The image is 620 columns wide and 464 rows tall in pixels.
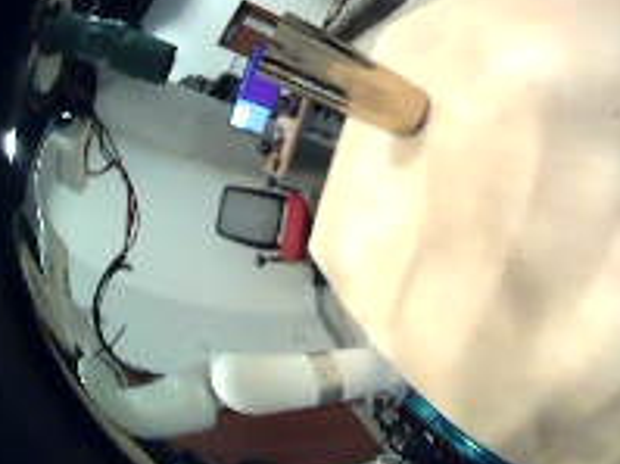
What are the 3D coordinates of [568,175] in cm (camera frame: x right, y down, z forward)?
(23.9, -3.5, 12.5)

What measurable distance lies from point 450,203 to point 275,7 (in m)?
4.446

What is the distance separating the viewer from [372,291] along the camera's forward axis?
0.448 meters

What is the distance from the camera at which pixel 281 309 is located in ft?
7.505

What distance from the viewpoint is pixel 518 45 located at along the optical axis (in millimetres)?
153

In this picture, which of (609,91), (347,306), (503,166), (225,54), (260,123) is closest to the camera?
(609,91)

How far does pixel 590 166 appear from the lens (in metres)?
0.102

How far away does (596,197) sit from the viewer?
0.331ft

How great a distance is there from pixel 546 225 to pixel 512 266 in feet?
0.196

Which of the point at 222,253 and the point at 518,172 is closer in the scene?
the point at 518,172

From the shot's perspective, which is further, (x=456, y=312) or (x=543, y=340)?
(x=456, y=312)

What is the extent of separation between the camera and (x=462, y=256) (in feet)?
0.848

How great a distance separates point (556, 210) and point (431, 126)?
0.250 meters

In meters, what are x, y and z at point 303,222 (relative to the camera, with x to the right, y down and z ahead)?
(-0.043, -0.063, 1.726)

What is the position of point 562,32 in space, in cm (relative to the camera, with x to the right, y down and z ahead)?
(27.8, -22.9, 8.9)

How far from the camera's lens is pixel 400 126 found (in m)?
0.345

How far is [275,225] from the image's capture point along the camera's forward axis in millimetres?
2078

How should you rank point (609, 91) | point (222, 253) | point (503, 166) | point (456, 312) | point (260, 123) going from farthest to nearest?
1. point (222, 253)
2. point (260, 123)
3. point (456, 312)
4. point (503, 166)
5. point (609, 91)

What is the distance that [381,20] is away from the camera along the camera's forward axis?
82.83 inches

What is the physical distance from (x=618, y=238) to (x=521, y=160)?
138mm

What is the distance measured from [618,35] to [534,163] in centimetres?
19.5

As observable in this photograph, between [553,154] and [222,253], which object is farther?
[222,253]

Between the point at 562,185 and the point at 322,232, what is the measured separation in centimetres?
61.0
